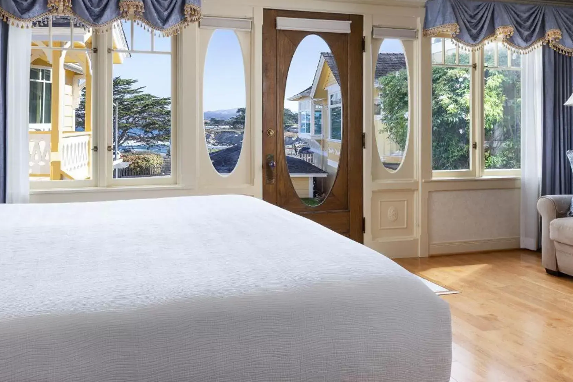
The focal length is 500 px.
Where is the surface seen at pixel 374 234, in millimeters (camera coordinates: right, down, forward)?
(812, 403, 4834)

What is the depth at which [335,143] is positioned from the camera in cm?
465

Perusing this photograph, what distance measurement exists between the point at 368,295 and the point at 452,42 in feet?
13.9

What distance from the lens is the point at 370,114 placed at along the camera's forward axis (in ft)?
15.4

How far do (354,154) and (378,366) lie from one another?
137 inches

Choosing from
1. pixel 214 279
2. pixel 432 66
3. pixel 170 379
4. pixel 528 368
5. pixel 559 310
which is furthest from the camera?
pixel 432 66

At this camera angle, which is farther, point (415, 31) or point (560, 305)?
point (415, 31)

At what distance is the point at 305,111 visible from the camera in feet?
14.8

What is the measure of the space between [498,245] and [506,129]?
3.88ft

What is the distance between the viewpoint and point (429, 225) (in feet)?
16.4

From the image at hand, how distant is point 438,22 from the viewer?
463 cm

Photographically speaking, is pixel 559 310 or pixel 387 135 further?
pixel 387 135

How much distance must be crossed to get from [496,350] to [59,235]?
2253mm

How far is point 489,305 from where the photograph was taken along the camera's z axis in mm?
3530

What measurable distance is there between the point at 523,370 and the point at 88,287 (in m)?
2.18

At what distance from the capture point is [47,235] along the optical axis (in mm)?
1844

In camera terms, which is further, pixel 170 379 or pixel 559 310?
pixel 559 310

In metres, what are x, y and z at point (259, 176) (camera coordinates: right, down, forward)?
(-0.24, -0.13, 4.37)

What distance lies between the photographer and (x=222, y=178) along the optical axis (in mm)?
4293

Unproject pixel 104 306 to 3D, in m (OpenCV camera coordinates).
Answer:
(-0.42, 0.26, 1.15)

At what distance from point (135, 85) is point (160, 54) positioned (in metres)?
0.34

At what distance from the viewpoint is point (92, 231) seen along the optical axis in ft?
6.33

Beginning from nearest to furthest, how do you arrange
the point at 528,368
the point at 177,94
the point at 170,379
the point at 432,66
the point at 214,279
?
the point at 170,379, the point at 214,279, the point at 528,368, the point at 177,94, the point at 432,66
